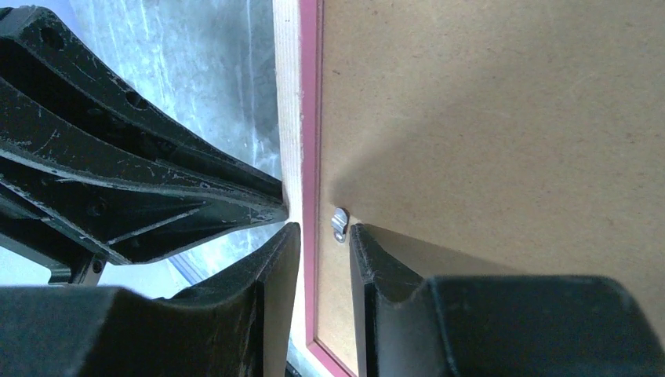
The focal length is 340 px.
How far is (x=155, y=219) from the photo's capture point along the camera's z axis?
154 millimetres

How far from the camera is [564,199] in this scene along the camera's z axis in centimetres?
8.6

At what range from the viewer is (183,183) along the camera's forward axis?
0.462 ft

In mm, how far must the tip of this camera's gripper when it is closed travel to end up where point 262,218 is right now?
38

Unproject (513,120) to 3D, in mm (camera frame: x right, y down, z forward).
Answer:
(45, -17, 87)

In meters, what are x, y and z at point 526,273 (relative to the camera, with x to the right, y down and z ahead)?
(0.056, 0.026, 0.102)

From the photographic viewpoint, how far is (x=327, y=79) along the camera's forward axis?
0.128 meters

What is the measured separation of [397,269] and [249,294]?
1.53 inches

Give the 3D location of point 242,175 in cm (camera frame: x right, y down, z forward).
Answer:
(-4.5, -0.5, 16.0)

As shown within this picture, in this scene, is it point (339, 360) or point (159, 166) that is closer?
point (159, 166)

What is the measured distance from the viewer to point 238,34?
176mm

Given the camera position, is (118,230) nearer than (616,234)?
No

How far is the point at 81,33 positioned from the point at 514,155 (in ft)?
1.724

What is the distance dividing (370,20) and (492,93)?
4.4 cm

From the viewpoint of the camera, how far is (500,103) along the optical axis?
3.45 inches

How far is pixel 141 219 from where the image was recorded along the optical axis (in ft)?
0.505

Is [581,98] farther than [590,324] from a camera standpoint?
Yes

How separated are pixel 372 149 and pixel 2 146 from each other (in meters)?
0.116

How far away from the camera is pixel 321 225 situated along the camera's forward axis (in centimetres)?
17.3

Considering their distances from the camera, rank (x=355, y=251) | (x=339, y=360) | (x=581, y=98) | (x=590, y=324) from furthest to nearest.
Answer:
1. (x=339, y=360)
2. (x=355, y=251)
3. (x=581, y=98)
4. (x=590, y=324)

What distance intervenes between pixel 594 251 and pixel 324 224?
111 millimetres

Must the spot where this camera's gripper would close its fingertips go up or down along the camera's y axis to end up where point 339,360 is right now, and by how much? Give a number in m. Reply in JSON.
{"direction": "down", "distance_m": 0.097}

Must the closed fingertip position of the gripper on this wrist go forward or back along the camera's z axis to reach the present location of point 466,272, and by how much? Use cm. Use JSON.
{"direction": "back", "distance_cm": 3.1}

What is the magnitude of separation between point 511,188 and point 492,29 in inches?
1.65

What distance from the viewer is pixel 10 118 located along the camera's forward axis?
0.104 m

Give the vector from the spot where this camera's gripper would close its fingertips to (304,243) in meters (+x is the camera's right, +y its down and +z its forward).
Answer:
(-0.012, 0.010, 0.026)

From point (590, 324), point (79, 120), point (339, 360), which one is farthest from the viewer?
point (339, 360)
